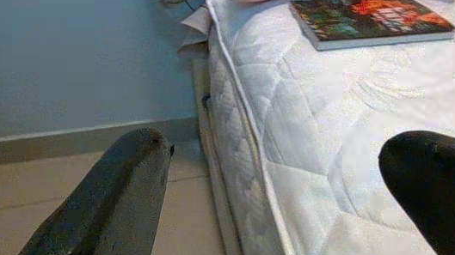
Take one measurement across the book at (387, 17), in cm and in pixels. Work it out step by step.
Real span ~ 20.9 cm
Edges: (299, 25), (437, 13)
Apparent span = sqrt((437 - 299)**2 + (25 - 13)**2) = 139 px
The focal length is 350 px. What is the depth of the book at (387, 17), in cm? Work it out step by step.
Distance from the camera = focal length * real span / apparent span = 350 * 20.9 / 139 = 52.6 cm
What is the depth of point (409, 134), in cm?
9.5
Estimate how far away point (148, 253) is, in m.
0.085
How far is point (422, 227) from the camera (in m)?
0.090
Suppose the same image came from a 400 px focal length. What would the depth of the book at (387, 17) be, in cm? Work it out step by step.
Distance from the camera = focal length * real span / apparent span = 400 * 20.9 / 139 = 60.1 cm
